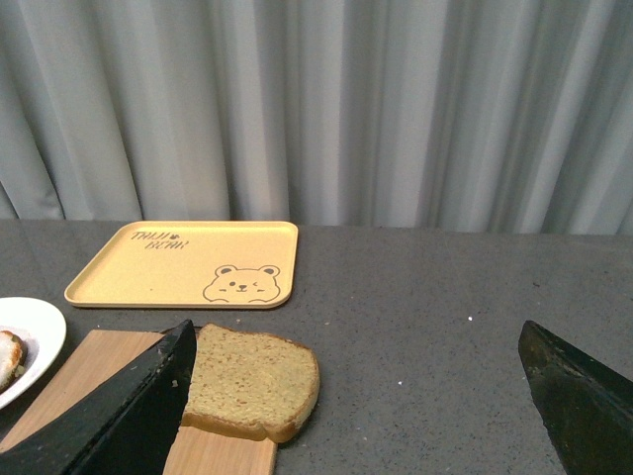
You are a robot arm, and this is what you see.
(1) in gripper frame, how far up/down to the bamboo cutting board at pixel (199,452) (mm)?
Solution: down by 258
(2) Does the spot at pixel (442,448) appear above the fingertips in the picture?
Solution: No
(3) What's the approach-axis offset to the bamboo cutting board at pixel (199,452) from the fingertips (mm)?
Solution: 126
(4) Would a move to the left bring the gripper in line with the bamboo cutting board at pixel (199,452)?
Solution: Yes
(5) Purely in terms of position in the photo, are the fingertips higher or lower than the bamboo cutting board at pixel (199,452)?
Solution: Higher
